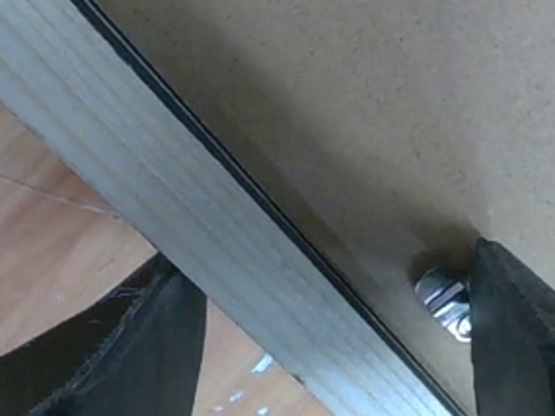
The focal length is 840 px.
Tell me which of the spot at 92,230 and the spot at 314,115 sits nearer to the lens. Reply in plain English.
Should be the spot at 314,115.
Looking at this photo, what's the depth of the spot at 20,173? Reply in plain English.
0.153 metres.
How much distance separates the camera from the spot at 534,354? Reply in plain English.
Roughly 0.096 metres from the viewpoint.
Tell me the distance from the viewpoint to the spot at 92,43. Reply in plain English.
I'd say 0.108 metres.
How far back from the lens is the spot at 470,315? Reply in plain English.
It's 0.144 metres away.
